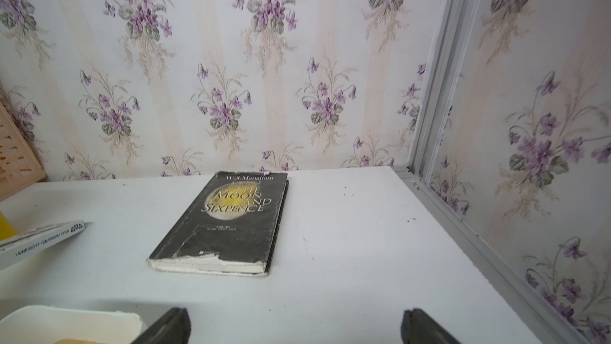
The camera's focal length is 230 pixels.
The distance separating the black book located at <224, 221> from the fingertips is 25.8 cm.
Measured along the approach axis, the fingertips are short of the narrow card packet located at <25, 248> by 14.9 cm.
